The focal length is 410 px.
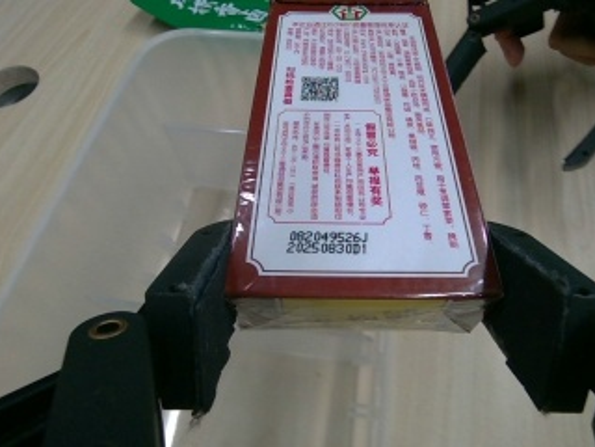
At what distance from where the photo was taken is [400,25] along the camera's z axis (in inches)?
4.86

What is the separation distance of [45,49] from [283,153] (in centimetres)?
38.1

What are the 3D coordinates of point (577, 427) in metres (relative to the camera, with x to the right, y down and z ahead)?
(0.141, 0.103, 0.193)

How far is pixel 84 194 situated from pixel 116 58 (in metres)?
0.226

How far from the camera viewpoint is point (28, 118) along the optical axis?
32.8 centimetres

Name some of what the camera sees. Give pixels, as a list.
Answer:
- clear tub (114, 176)

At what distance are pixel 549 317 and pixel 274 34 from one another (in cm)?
10.4

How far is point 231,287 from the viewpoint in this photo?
3.06 inches

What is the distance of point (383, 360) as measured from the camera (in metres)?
0.217

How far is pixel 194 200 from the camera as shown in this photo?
0.897 feet

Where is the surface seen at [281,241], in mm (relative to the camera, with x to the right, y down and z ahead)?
(-3, 3, 80)

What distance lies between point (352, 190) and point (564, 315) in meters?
0.045

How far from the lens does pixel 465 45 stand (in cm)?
24.8

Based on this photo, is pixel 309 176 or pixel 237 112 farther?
pixel 237 112

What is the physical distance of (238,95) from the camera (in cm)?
24.6

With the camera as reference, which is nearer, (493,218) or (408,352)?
(408,352)

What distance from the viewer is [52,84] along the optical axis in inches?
13.61

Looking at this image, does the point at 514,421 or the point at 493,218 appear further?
the point at 493,218
